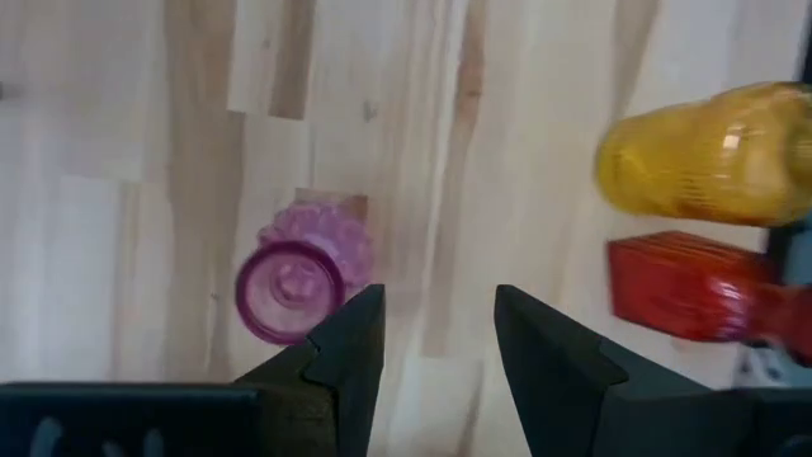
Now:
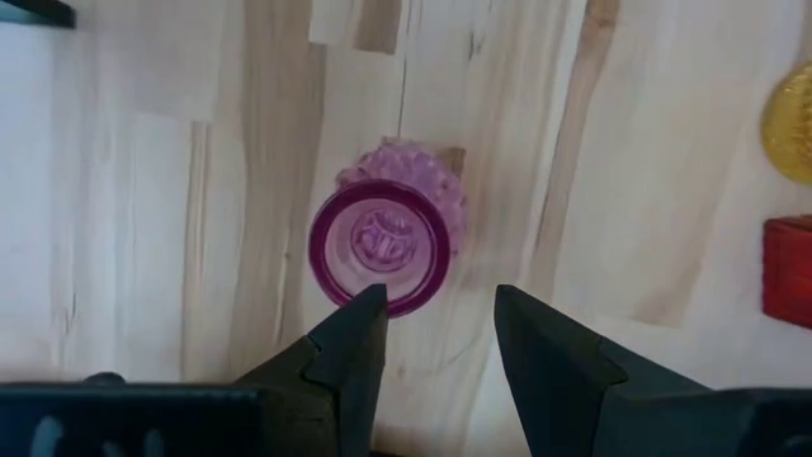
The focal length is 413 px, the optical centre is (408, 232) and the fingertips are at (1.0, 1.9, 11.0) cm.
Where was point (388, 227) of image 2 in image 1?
[300, 274]
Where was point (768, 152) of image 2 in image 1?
[602, 190]
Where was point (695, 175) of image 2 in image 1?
[553, 208]
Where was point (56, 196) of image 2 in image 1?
out of view
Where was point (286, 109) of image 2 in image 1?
[209, 169]
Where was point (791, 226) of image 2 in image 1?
[620, 246]
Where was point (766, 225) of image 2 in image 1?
[608, 245]
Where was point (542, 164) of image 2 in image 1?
[433, 205]
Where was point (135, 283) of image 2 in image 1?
[63, 331]
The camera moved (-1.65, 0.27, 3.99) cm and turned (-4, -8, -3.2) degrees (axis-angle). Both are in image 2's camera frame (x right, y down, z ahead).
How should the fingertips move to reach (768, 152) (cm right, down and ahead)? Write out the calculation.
Match in image 1: (602, 190)
Lens distortion: small
With the camera's turn undone = (602, 190) rotated by (4, 8, 3.2) degrees = (683, 170)
Parallax in x = 683 - 768 = -85 px
Pixels from centre = 683 - 408 = 275 px
Depth = (focal length * move right - pixels from centre * move ahead) / parallax = (413 * (-1.65) - 275 * 3.99) / (-85) = (-681.45 - 1097.25) / (-85) = -1778.7 / (-85) = 20.9 cm
Right of the camera ≈ 18.5 cm
Down from the camera ≈ -4.1 cm
Offset = (right, down, depth) - fingertips = (18.5, -4.1, 20.9) - (1.0, 1.9, 11.0) = (17.5, -6.0, 9.9) cm
Would closing now pinch that exact spot? no
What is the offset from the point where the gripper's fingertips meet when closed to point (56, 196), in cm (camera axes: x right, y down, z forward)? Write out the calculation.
Match in image 1: out of view, so can't triangulate
Depth ≈ 22.2 cm
Right of the camera ≈ -19.2 cm
Down from the camera ≈ -2.0 cm
Offset = (right, down, depth) - fingertips = (-19.2, -2.0, 22.2) - (1.0, 1.9, 11.0) = (-20.2, -3.9, 11.2) cm
Would closing now pinch that exact spot? no
